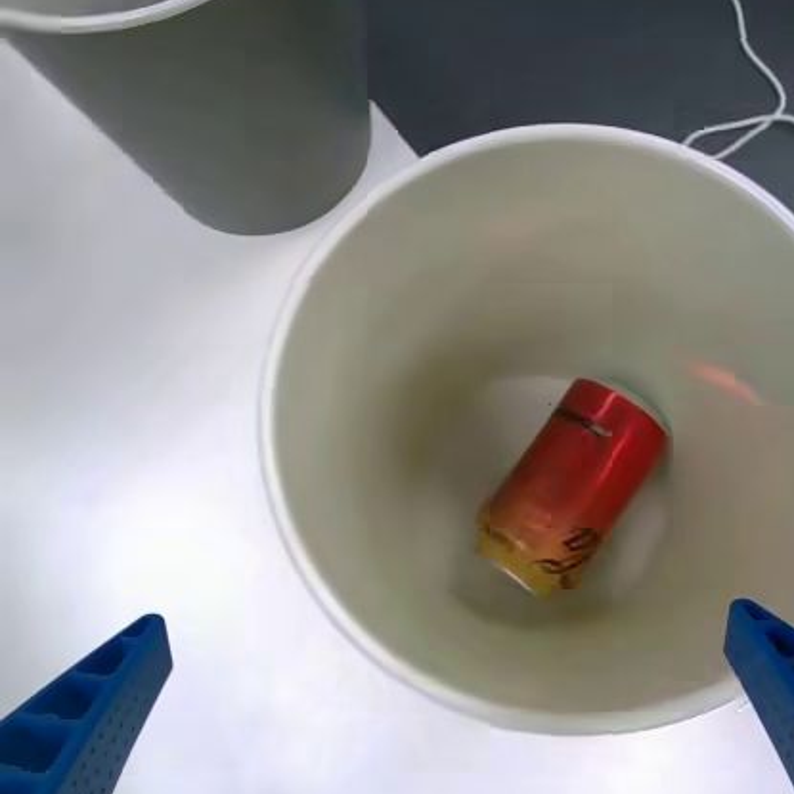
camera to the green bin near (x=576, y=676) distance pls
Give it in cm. 28.2 centimeters.
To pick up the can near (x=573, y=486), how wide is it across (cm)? 6.3 centimeters.
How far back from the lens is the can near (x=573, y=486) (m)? 0.408 meters.
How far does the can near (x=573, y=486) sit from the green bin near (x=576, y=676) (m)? 0.141 meters.
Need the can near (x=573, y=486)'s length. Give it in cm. 11.7 centimeters.
